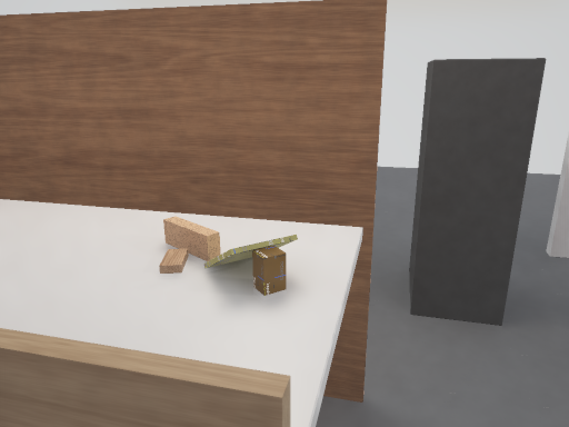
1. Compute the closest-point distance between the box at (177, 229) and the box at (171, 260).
About 0.7 cm.
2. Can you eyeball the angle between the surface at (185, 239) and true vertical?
About 0°.
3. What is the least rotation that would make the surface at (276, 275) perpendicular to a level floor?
About 0°.
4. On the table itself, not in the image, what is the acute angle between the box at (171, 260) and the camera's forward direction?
About 3°.
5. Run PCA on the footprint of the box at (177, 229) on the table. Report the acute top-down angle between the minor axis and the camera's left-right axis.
About 47°.
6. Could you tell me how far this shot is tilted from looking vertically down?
About 72°.
